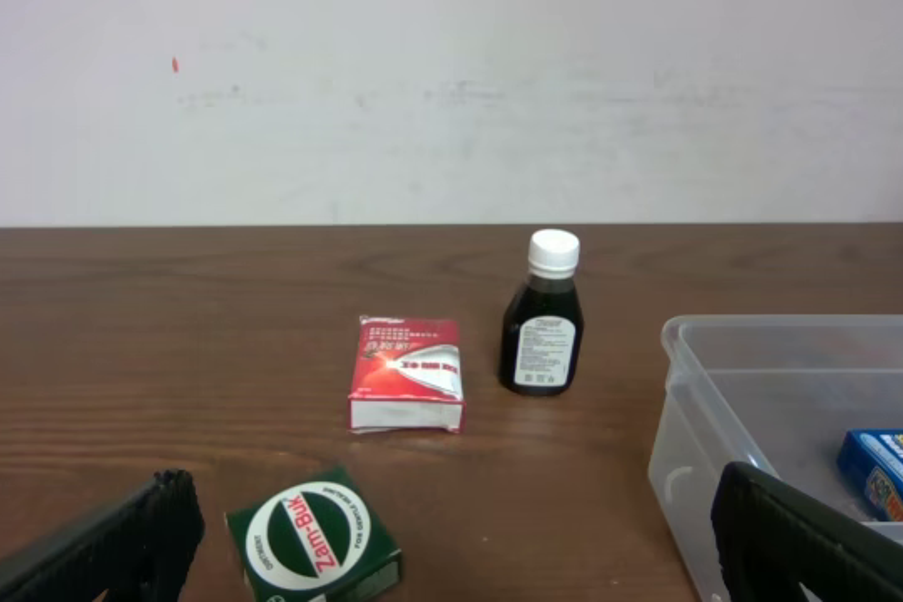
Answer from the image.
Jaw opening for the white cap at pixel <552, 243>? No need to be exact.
3 centimetres.
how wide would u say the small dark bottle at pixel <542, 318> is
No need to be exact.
5 centimetres.
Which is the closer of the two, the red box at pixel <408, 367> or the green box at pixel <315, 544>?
The green box.
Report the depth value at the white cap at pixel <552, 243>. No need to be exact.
33 centimetres.
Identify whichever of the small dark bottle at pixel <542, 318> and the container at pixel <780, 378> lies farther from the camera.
The small dark bottle.
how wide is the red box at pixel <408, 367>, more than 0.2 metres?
No.
